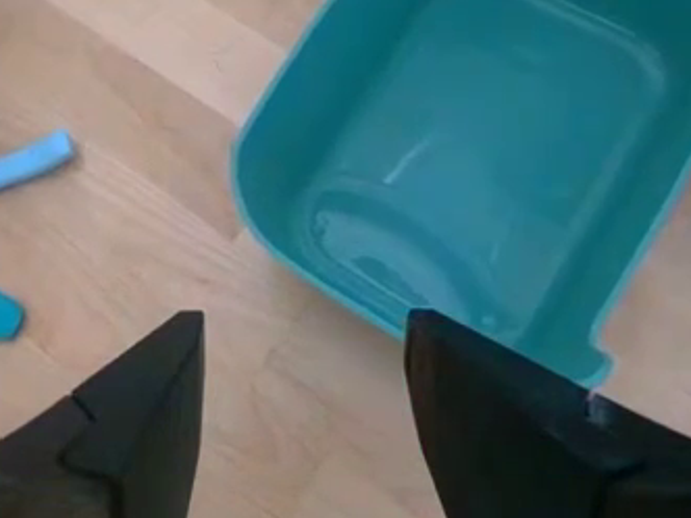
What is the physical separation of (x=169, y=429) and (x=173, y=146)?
0.263m

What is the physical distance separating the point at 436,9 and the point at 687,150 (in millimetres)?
131

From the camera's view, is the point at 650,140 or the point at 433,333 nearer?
the point at 433,333

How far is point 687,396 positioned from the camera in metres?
0.302

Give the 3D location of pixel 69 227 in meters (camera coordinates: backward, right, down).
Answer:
(-0.310, -0.133, -0.015)

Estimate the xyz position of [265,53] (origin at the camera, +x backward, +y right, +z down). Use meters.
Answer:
(-0.333, -0.041, -0.104)

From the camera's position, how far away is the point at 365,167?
12.48 inches

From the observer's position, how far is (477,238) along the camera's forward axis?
0.311m

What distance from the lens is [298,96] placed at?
26.5 centimetres

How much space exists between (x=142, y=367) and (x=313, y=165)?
237 millimetres

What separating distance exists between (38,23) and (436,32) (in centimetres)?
20.7

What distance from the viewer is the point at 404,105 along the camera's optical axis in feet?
1.064

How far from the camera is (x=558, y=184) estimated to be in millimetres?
316

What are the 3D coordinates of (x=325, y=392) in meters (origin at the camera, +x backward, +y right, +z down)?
(-0.297, -0.010, 0.057)

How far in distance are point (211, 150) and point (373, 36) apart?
92 mm

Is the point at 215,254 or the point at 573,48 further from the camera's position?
the point at 573,48

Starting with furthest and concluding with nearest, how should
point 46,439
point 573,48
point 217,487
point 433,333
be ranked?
1. point 573,48
2. point 217,487
3. point 433,333
4. point 46,439

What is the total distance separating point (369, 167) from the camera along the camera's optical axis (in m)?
0.317

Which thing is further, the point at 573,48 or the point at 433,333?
the point at 573,48

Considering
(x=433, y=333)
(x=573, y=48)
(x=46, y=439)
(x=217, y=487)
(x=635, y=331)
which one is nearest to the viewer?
(x=46, y=439)

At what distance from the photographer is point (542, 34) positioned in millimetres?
333

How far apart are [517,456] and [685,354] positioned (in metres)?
0.259

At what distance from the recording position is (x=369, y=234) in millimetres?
310
